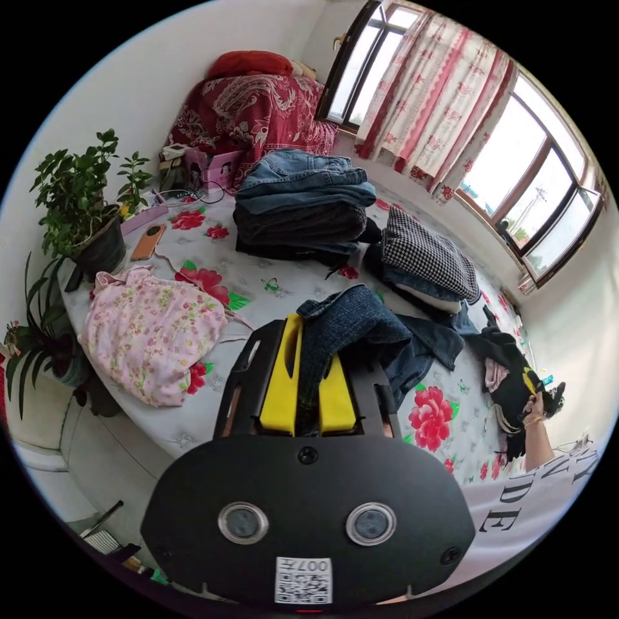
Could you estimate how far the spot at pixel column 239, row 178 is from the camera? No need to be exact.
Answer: 74 cm.
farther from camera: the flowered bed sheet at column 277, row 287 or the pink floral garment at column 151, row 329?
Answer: The flowered bed sheet.
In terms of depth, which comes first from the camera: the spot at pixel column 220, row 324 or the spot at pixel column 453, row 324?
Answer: The spot at pixel column 220, row 324.
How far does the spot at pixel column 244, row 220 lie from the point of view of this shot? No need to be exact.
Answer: 46 cm.
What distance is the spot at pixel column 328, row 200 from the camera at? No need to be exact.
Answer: 41 cm.
